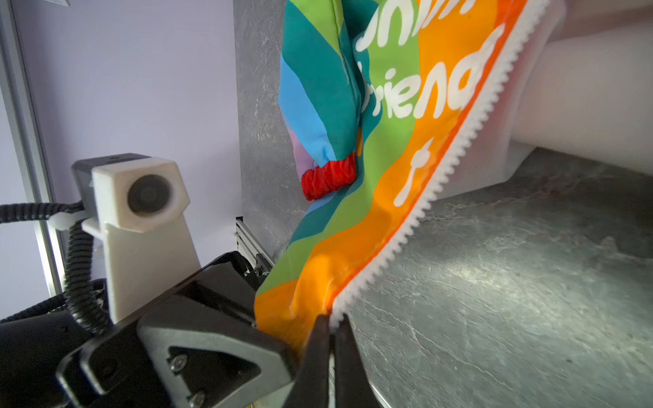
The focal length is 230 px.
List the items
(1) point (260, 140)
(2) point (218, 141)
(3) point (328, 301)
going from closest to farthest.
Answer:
(3) point (328, 301), (1) point (260, 140), (2) point (218, 141)

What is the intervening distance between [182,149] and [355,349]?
672 millimetres

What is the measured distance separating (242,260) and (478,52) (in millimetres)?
187

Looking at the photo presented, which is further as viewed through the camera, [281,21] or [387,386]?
[281,21]

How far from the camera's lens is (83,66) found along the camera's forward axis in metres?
0.47

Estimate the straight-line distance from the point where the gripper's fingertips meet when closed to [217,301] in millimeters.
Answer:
74

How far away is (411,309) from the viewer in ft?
0.63

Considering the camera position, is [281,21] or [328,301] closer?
[328,301]

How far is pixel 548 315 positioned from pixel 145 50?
0.76 metres

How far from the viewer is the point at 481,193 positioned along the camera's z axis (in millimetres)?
142

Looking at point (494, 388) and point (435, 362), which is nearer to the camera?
point (494, 388)

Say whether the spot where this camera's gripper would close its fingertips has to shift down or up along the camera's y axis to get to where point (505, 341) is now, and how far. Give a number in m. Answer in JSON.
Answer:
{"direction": "down", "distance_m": 0.031}

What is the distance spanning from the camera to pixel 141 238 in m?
0.13

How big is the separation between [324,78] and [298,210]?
21.3 centimetres

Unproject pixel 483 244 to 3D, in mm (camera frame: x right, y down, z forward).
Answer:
(96, 28, 143)

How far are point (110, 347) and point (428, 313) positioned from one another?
7.70 inches

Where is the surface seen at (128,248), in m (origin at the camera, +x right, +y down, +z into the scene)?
(-0.107, 0.025, 0.122)

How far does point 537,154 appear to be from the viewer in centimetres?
11.9

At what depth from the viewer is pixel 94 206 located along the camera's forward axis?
0.386ft

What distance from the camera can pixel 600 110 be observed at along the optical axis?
0.259 feet

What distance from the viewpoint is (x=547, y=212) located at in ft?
0.39

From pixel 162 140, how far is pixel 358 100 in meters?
0.59

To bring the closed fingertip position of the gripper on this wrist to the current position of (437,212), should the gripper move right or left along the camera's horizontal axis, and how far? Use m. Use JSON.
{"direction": "right", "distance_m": 0.079}

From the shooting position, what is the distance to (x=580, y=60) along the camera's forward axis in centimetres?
8.3

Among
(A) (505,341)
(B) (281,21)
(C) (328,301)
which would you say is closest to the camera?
(C) (328,301)

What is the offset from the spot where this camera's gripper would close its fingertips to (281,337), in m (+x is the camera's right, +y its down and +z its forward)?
(-0.020, 0.007, 0.006)

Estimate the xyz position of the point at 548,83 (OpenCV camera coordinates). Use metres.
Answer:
(0.085, -0.041, 0.089)
